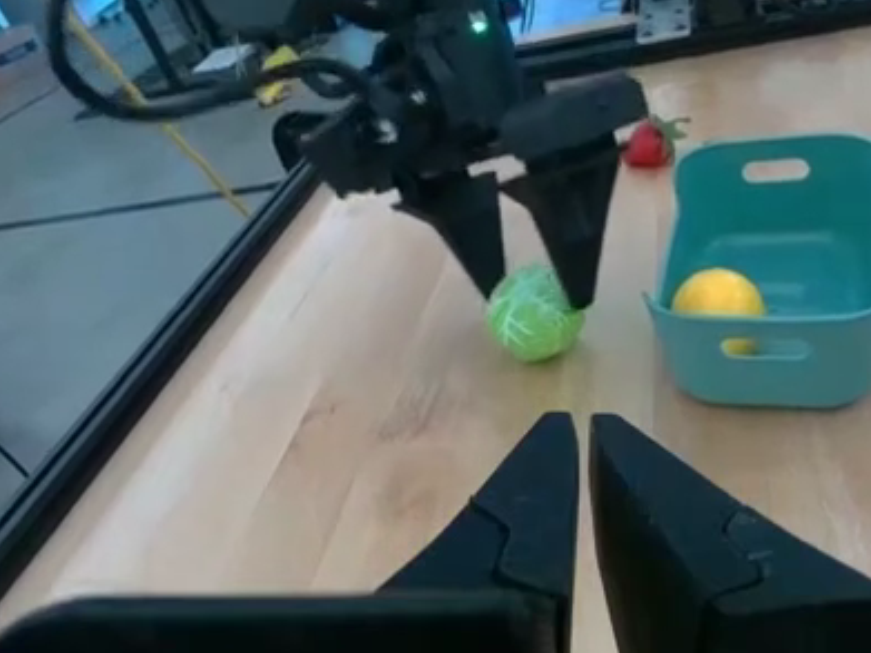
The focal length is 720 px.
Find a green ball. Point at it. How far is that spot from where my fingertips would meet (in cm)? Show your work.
Where the fingertips would meet: at (587, 451), depth ≈ 11.0 cm
Green ball: at (535, 319), depth ≈ 36.1 cm
Ahead = object depth − fingertip depth = 36.1 − 11.0 = 25.1 cm
Right of the fingertips ≈ -0.2 cm
Down from the fingertips ≈ -2.2 cm
Straight-line distance = √(ahead² + right² + down²) = √(25.1² + (-0.2)² + (-2.2)²) = 25.2 cm
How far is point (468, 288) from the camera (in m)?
0.459
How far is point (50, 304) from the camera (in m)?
2.733
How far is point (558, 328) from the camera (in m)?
0.363
